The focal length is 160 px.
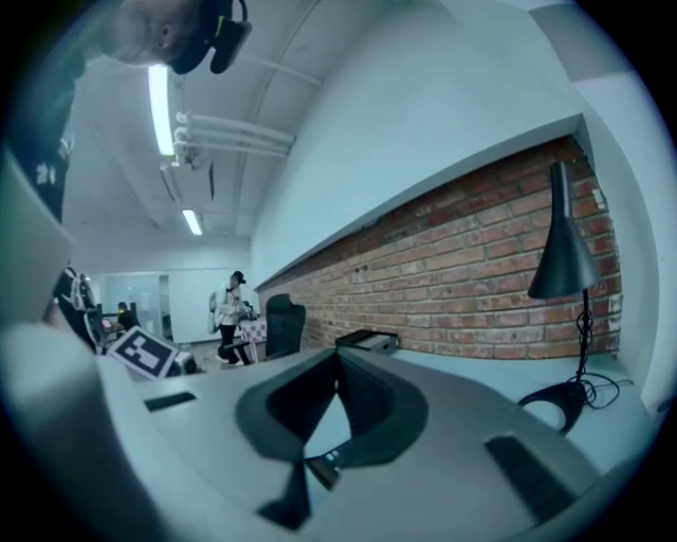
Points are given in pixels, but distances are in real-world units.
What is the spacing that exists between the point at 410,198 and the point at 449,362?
0.657m

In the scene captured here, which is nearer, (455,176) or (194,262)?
(455,176)

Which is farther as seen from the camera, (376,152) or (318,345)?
(318,345)

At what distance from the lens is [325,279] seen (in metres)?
1.242

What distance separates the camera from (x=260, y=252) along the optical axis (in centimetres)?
286.8

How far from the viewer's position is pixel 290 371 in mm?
74

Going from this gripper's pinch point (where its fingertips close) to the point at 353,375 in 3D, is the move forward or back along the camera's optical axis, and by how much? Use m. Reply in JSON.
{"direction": "back", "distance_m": 0.019}

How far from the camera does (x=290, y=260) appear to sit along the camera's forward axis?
1.499 metres

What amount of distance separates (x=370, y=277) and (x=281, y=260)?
48.01 inches

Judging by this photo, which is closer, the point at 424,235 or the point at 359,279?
the point at 424,235

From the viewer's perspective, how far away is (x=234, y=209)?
3.081 m

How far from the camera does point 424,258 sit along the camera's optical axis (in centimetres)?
61.1

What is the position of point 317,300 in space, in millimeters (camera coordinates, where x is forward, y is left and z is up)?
(1348, 195, -246)

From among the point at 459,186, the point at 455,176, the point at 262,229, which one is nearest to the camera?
the point at 455,176

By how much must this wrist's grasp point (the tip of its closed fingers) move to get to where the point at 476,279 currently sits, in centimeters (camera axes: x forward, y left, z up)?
(34.4, -48.0, 2.5)

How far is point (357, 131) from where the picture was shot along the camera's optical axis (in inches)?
27.30

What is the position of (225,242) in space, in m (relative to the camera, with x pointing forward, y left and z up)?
(3.942, 3.294, 0.830)

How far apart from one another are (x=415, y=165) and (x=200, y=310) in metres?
5.041

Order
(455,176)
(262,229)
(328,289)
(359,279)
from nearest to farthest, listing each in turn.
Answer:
1. (455,176)
2. (359,279)
3. (328,289)
4. (262,229)

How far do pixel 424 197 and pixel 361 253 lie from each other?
0.451 metres

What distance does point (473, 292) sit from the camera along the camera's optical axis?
459 mm

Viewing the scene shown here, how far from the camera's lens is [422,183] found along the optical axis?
48.2 cm

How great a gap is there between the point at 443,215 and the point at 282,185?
1777mm

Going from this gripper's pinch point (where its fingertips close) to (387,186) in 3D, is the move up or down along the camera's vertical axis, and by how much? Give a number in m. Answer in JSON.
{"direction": "up", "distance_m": 0.396}

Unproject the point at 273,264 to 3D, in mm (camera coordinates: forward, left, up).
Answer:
(2068, 916, 105)

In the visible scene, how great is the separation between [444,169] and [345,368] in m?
0.599

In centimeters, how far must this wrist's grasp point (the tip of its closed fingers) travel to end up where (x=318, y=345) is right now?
142.6
